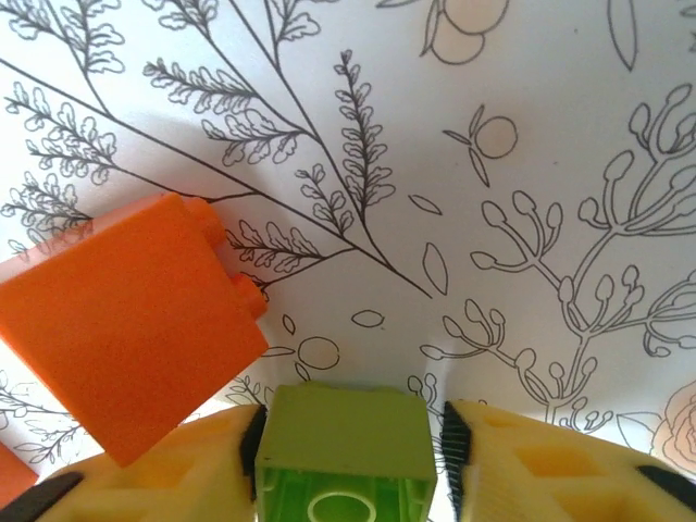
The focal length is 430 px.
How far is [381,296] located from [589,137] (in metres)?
0.045

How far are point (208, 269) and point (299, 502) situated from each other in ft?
0.164

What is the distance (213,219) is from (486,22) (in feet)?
0.173

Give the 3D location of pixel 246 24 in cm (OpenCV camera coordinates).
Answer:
(-1.6, -3.6, 6.3)

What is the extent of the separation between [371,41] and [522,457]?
71 mm

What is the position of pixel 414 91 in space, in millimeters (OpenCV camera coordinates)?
(10, -27, 67)

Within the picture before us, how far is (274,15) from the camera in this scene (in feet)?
0.206

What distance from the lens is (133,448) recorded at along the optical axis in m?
0.064

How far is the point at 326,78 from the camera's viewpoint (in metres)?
0.066

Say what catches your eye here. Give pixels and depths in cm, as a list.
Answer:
- lone brick [343,431]: 8.2 cm

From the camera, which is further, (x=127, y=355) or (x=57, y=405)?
(x=57, y=405)

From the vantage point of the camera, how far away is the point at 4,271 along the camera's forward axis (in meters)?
0.060

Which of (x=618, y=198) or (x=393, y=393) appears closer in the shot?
(x=618, y=198)

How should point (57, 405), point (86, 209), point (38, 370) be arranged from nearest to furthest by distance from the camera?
point (38, 370) → point (86, 209) → point (57, 405)

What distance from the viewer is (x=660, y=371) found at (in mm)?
89

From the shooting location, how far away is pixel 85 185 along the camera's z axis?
0.076 metres

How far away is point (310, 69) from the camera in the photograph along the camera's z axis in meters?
0.066

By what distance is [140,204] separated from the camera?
2.71 inches
